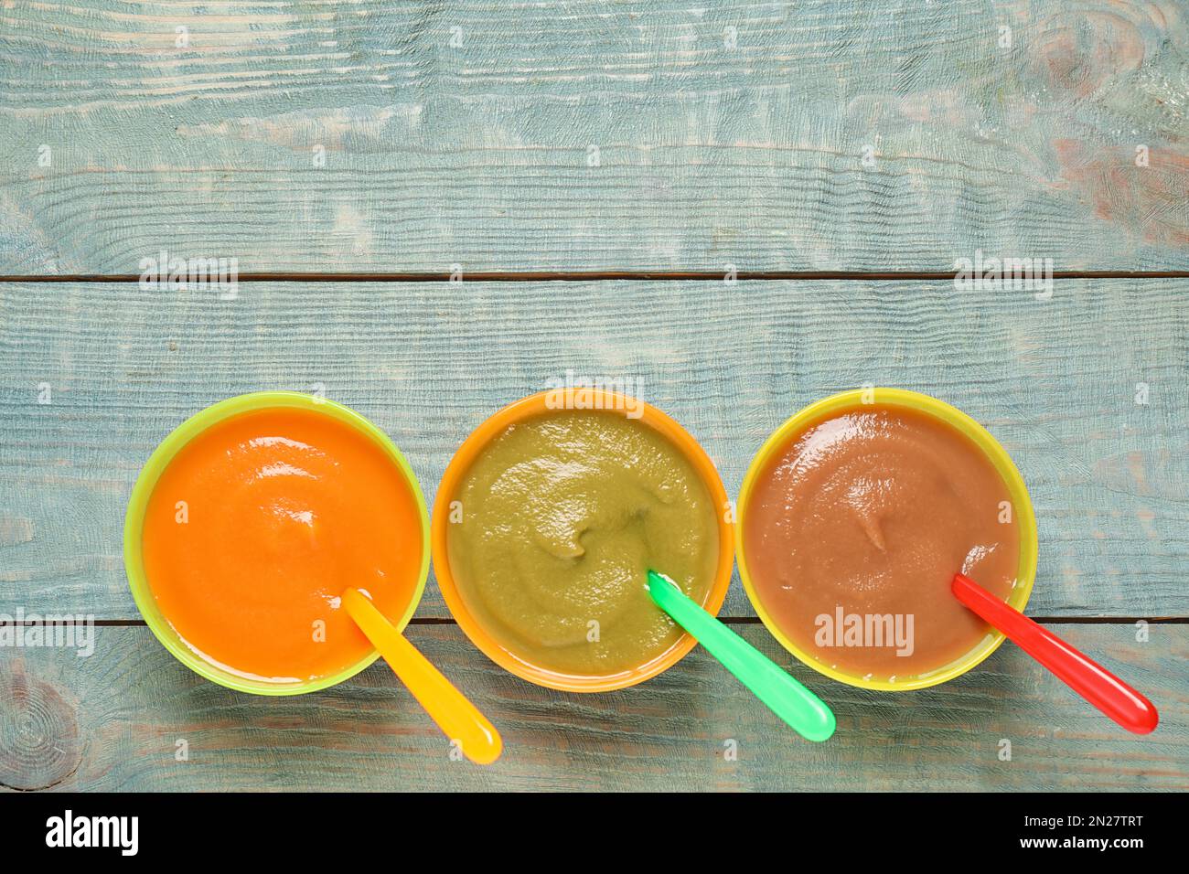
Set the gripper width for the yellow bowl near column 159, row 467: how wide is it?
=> Probably around 4.7 inches.
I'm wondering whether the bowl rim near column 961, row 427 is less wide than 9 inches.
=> yes
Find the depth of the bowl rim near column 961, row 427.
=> 20.9 inches, roughly.
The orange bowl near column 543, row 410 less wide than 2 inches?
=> no
